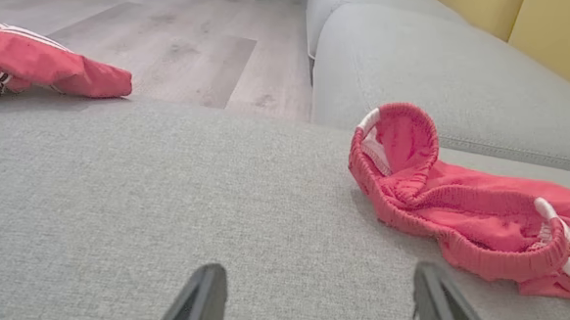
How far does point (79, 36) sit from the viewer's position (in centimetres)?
197.1

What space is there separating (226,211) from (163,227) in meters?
0.040

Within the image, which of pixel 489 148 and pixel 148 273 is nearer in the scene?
pixel 148 273

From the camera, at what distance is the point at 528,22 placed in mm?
1518

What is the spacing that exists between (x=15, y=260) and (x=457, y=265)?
235 mm

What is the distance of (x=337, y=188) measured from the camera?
1.130 ft

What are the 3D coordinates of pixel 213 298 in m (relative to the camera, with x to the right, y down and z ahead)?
(-0.014, 0.027, 0.091)

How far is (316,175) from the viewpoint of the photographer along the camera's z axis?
35.8cm

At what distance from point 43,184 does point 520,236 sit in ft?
0.931

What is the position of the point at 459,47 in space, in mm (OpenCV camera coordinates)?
(390, -248, 1089)

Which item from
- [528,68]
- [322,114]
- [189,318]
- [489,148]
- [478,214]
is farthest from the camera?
[528,68]

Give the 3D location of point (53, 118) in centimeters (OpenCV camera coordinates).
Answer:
(-18.1, -3.1, 39.6)

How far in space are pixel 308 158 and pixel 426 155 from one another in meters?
0.101

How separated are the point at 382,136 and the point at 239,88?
56.74 inches

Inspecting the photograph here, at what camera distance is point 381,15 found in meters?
1.364

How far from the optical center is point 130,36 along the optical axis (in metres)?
2.077

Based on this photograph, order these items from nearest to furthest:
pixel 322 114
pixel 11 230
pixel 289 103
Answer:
pixel 11 230, pixel 322 114, pixel 289 103

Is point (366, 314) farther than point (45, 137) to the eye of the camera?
No

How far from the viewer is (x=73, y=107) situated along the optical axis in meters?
0.424

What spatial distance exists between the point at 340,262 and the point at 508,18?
1672 millimetres

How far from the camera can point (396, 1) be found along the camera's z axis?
171.1 centimetres

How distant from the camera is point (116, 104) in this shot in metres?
0.455
